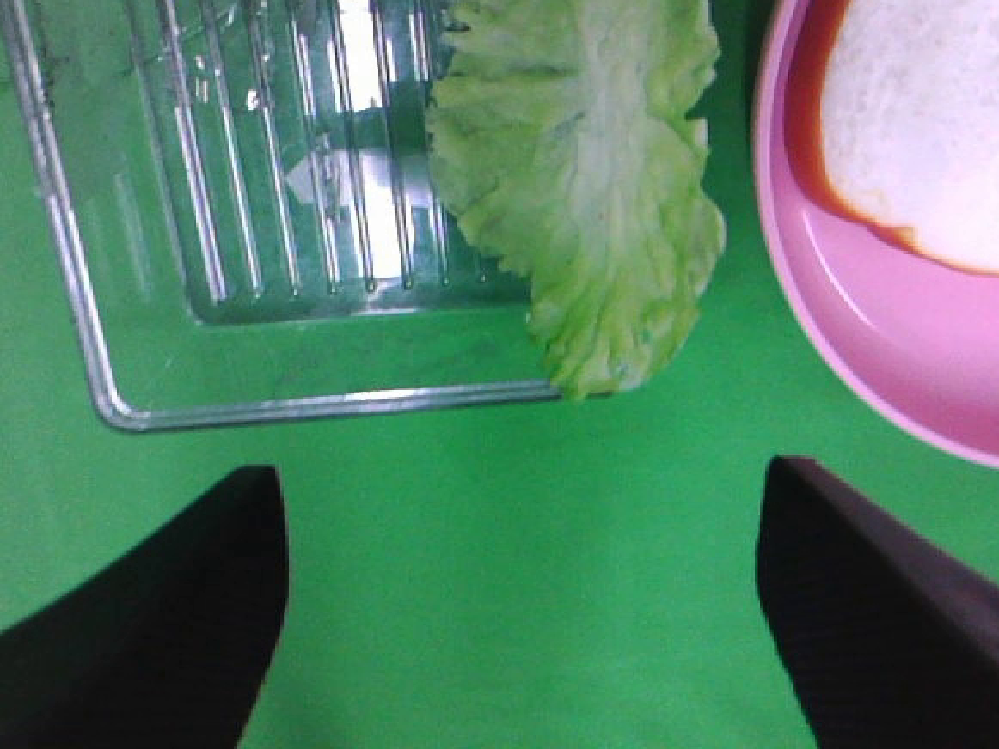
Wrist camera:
| forward distance from the fingertips along the gripper's pointing direction to the pink plate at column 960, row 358 (cm) | 12.8 |
| left or right from the jaws to the pink plate | right |
